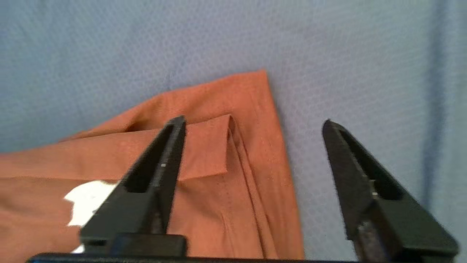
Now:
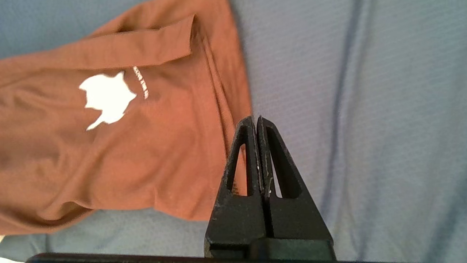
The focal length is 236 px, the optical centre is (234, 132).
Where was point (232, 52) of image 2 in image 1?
[278, 165]
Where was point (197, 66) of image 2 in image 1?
[232, 183]
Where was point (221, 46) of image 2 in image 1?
[263, 157]
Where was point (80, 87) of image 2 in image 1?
[66, 197]
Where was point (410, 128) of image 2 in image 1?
out of view
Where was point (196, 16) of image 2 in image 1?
[231, 115]
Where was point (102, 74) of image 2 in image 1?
[99, 181]
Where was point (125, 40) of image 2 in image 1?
[137, 142]
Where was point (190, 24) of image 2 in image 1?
[225, 127]
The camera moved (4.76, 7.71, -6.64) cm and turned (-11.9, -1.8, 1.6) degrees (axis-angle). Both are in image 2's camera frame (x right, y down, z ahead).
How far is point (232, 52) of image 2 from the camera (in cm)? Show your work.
Same point in image 1: (278, 165)
Lens distortion: small
With the camera's turn undone = (278, 165) rotated by (11.9, 1.8, -1.6) degrees = (286, 114)
Parallax in y = 114 − 52 = 62 px
Pixels from centre = 114 − 132 = -18 px
Depth = (focal length × move down − pixels from centre × move ahead) ÷ parallax = (236 × 7.71 − (-18) × (-6.64)) ÷ 62 = (1819.56 − 119.52) ÷ 62 = 1700.04 ÷ 62 = 27.4 cm
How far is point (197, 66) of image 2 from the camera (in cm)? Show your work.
Same point in image 1: (232, 183)
Lens distortion: small
With the camera's turn undone = (232, 183) rotated by (11.9, 1.8, -1.6) degrees = (240, 133)
Parallax in y = 133 − 66 = 67 px
Pixels from centre = 133 − 132 = 1 px
Depth = (focal length × move down − pixels from centre × move ahead) ÷ parallax = (236 × 7.71 − 1 × (-6.64)) ÷ 67 = (1819.56 − (-6.64)) ÷ 67 = 1826.2 ÷ 67 = 27.3 cm
